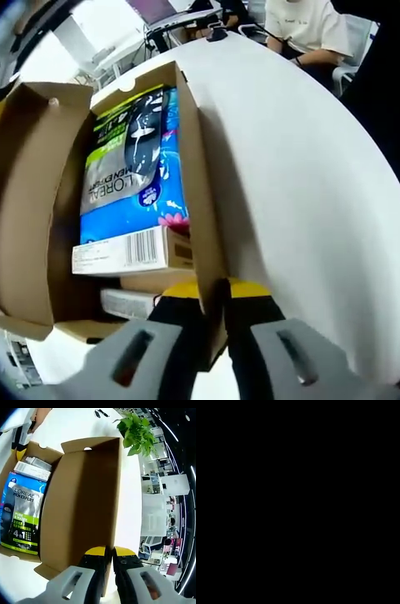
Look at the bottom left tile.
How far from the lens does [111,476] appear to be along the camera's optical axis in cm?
15.4

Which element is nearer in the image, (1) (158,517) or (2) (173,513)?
(1) (158,517)

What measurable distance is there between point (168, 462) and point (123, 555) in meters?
6.659

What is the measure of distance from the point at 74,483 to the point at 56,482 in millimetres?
53

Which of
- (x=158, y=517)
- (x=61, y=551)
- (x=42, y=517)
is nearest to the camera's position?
(x=61, y=551)

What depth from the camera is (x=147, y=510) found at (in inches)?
31.78

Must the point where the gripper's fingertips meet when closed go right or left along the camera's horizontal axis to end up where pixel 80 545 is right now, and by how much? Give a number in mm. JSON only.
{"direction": "left", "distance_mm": 56}

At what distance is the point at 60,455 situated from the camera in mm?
205

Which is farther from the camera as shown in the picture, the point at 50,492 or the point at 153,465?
the point at 153,465

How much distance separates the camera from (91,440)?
16.2 centimetres

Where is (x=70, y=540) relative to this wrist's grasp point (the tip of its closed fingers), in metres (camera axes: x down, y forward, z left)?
(0.004, 0.019, 0.075)

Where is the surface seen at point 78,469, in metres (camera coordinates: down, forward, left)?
(-0.081, 0.175, 0.045)

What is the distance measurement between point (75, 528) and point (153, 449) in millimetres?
590

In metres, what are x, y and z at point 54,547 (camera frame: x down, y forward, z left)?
(0.083, 0.146, 0.090)

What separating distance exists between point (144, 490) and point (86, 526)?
3.841 meters

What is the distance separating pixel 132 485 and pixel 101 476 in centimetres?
58.3

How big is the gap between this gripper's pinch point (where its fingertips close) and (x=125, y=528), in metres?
0.461

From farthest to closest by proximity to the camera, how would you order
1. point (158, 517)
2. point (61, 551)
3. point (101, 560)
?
1. point (158, 517)
2. point (61, 551)
3. point (101, 560)

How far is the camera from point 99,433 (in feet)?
1.441

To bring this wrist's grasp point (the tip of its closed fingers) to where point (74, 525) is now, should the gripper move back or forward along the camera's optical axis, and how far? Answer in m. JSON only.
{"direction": "forward", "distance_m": 0.024}

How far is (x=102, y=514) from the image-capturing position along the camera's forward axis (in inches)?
5.62

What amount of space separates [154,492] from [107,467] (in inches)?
147.48

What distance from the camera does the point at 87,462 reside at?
6.94 inches

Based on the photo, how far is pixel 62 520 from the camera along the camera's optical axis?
0.155 m

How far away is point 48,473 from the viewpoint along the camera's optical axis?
0.202 metres

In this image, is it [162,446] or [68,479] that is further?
[162,446]

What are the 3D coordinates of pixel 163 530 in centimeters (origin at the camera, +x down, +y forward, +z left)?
(25.7, 67.5, -66.6)
